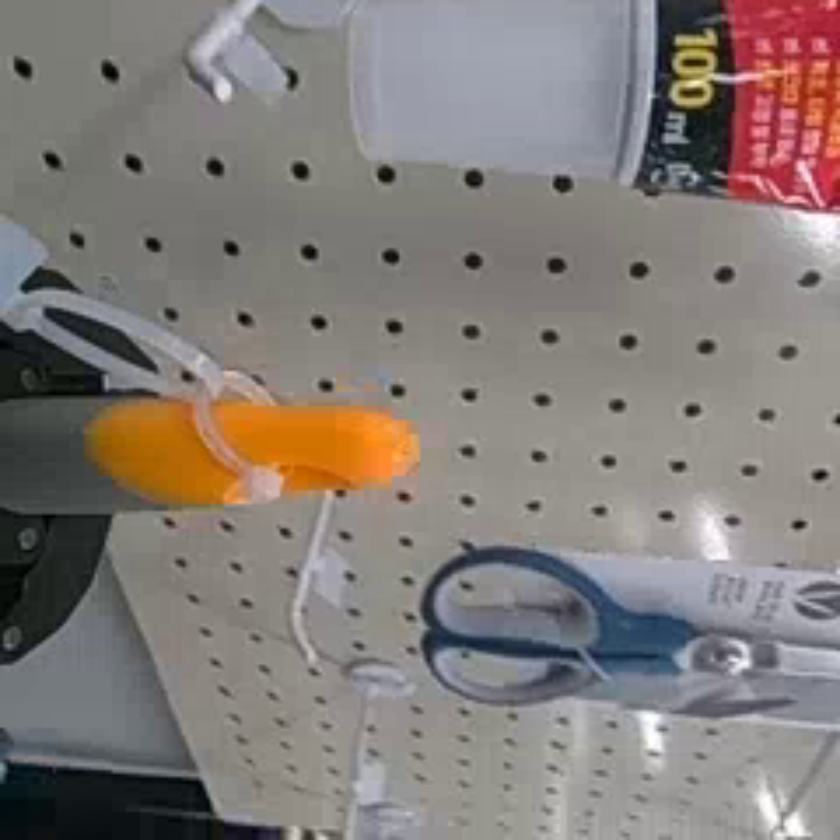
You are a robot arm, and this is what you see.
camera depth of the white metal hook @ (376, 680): 431 mm
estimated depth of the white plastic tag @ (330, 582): 381 mm
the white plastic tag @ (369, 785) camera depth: 516 mm
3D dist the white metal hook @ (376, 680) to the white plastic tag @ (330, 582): 84 mm
